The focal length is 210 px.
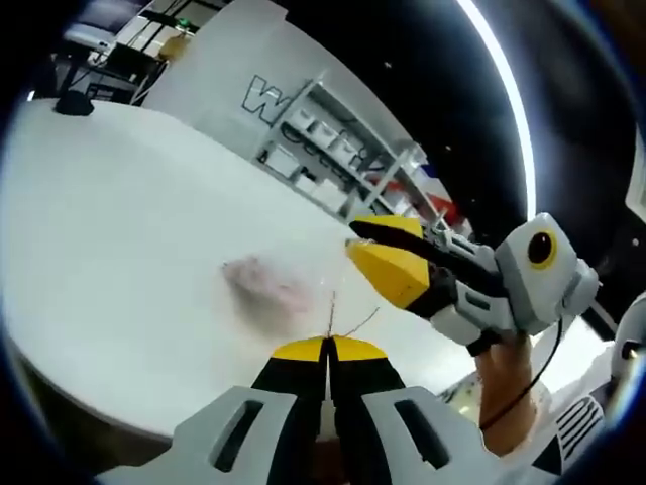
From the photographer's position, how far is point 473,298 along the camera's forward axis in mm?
105

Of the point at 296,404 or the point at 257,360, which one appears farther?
the point at 257,360

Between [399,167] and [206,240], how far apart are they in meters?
3.054

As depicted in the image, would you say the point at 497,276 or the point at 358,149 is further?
the point at 358,149

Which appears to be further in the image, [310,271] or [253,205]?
[253,205]

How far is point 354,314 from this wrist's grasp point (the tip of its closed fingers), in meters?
0.158

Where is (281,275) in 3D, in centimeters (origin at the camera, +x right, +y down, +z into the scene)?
(-5.1, 3.6, 23.5)

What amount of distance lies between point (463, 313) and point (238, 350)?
0.133 meters

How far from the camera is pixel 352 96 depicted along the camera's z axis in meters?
2.636

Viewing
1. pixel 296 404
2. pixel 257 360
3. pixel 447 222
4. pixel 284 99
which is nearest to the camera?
pixel 296 404

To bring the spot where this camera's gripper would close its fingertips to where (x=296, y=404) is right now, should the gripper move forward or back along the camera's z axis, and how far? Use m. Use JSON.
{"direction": "back", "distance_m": 0.071}

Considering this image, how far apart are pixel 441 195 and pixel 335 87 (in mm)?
3269

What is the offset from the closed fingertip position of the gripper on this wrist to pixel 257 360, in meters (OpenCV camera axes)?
(-0.040, 0.022, -0.011)

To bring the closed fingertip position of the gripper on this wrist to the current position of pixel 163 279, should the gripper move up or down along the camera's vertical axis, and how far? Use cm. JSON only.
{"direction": "up", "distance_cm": 2.6}

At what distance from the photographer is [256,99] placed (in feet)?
7.116

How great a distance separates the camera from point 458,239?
0.467 ft

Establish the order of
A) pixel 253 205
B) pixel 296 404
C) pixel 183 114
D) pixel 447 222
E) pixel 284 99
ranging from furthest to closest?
pixel 447 222 > pixel 284 99 > pixel 183 114 > pixel 253 205 > pixel 296 404

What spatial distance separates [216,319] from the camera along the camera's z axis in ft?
0.389

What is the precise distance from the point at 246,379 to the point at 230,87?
9.605 ft

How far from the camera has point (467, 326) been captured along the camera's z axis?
9.9 centimetres

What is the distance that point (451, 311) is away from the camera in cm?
10.0

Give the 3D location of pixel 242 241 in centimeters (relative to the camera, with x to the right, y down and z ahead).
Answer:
(-9.8, -0.1, 23.8)

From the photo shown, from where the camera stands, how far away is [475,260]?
0.133 metres

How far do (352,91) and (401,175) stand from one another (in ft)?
4.958

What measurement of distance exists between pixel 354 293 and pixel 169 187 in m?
0.318

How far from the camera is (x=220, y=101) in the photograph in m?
1.974

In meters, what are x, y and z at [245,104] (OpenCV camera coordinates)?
(-1.015, -1.721, 2.143)
